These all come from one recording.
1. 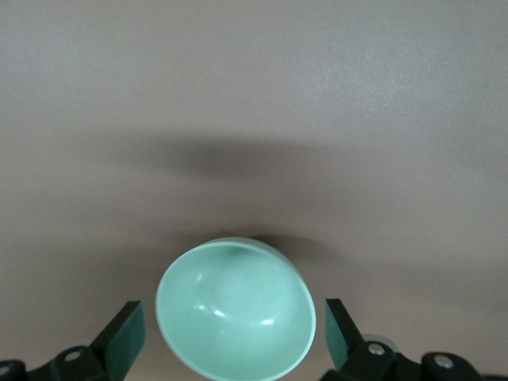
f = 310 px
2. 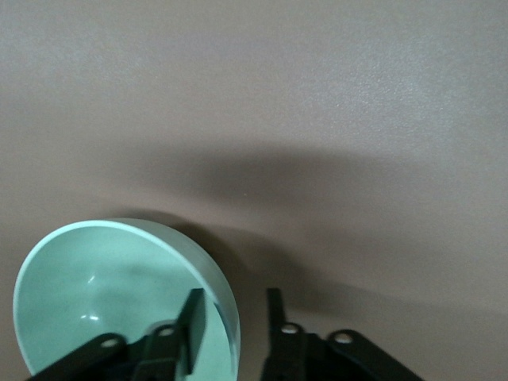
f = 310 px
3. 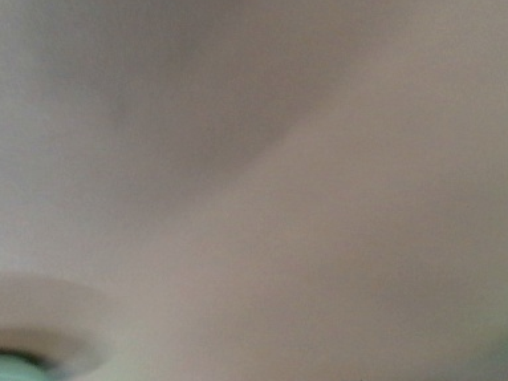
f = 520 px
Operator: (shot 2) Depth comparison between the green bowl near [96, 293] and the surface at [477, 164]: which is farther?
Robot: The green bowl near [96, 293] lies farther out.
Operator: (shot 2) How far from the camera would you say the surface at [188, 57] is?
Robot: Close to 175 mm.
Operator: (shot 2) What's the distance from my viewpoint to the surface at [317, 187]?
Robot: Depth: 172 mm.
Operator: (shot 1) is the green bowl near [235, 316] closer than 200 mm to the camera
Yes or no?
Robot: no
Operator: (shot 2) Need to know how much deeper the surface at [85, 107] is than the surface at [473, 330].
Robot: Approximately 29 mm.
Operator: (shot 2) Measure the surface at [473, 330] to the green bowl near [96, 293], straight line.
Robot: Roughly 233 mm.
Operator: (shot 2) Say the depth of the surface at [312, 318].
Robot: The depth is 188 mm.
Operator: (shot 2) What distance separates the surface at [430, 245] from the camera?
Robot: Looks like 164 mm.
